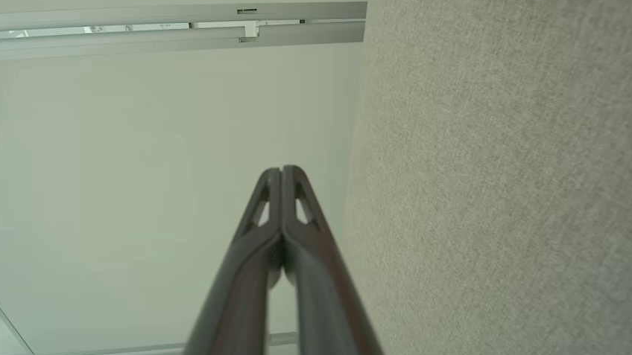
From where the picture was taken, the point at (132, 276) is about 96.5 cm away.
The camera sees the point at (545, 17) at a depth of 15.8 cm.
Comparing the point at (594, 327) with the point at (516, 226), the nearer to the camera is the point at (594, 327).
